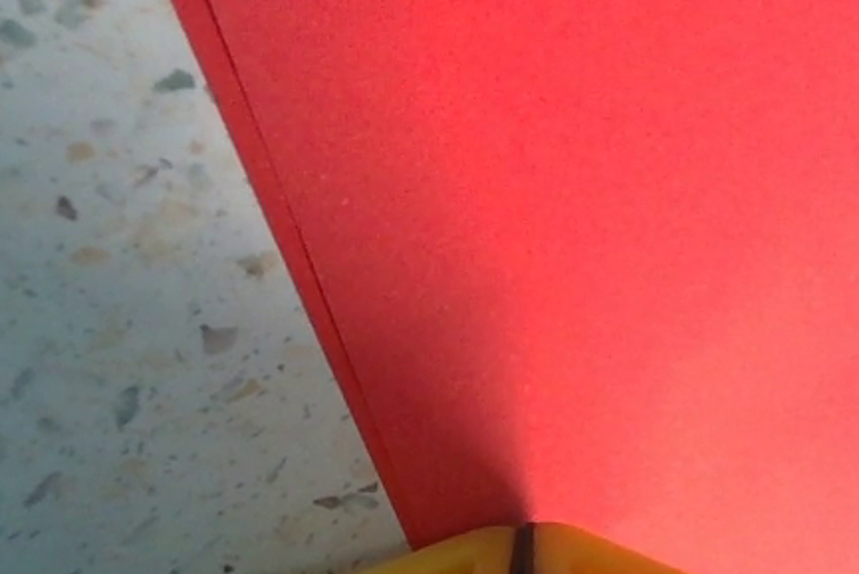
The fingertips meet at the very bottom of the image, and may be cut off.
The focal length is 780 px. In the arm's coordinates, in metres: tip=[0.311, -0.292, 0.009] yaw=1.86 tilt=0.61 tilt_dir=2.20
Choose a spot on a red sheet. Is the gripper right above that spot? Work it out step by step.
Red sheet: pixel (594, 92)
Where the gripper would land: (515, 562)
Error right in the image: about 0.009 m
Error up in the image: about 0.055 m
Image right, in the arm's axes = (cos(yaw), sin(yaw)) = (cos(1.86), sin(1.86)) = (-0.285, 0.958)
Image up, in the arm's axes = (-sin(yaw), cos(yaw)) = (-0.958, -0.285)
Move = error right * image right + error up * image up = 0.009 * (-0.285, 0.958) + 0.055 * (-0.958, -0.285) = (-0.055, -0.007) m
Target = tip + move = (0.311, -0.292) + (-0.055, -0.007) = (0.256, -0.299) m
Length of the move = sqrt((-0.055)^2 + (-0.007)^2) = 0.055 m
Lined up (within 0.02 m)? 0.055 >= 0.02, so no
